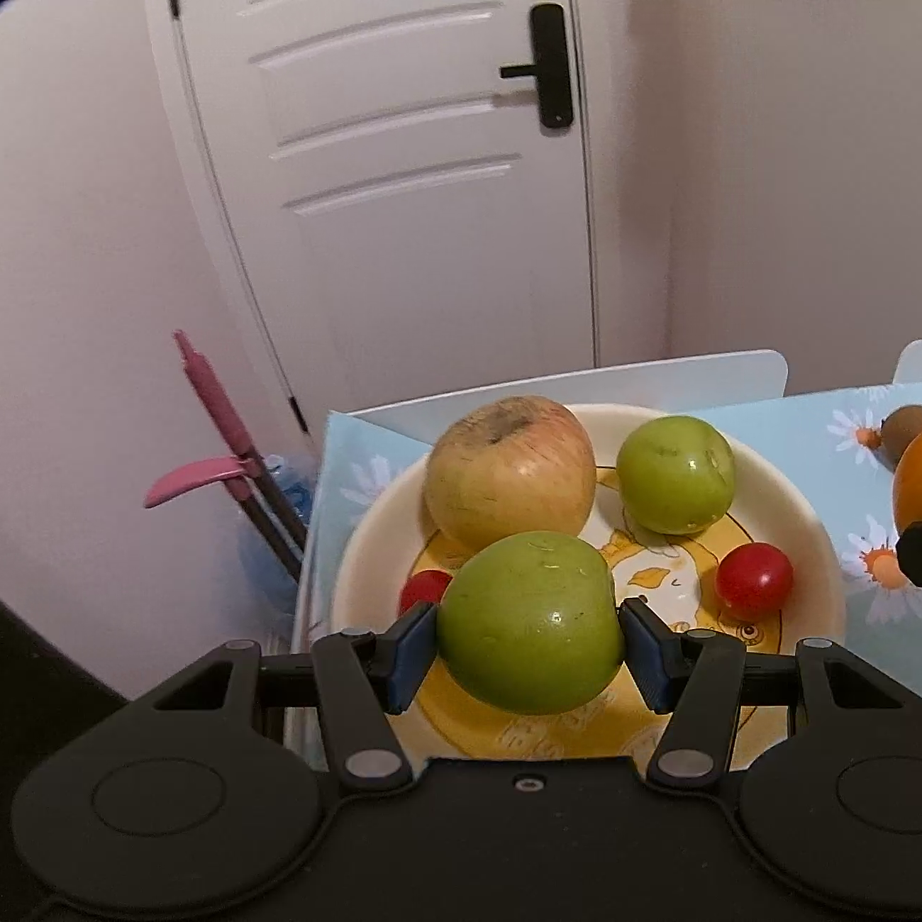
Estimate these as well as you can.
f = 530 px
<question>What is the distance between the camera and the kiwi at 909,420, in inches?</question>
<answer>Depth: 9.7 in.</answer>
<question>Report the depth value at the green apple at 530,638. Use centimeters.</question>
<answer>I'd say 12.3 cm.</answer>
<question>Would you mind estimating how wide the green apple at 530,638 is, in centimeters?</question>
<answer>I'd say 4.7 cm.</answer>
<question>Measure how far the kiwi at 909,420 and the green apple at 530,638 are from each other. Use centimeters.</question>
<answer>Looks like 26.4 cm.</answer>
